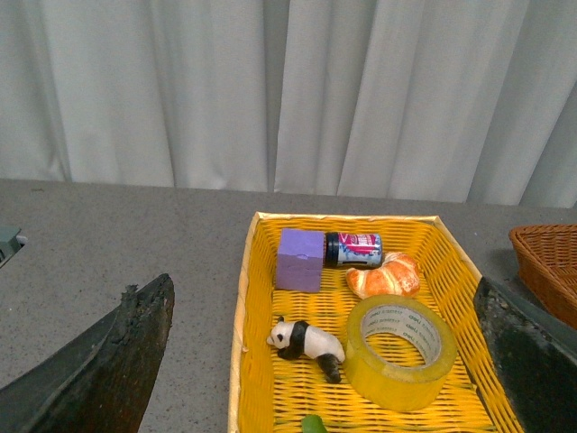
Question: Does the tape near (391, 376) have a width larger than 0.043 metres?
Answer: Yep

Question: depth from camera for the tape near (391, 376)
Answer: Roughly 32.7 centimetres

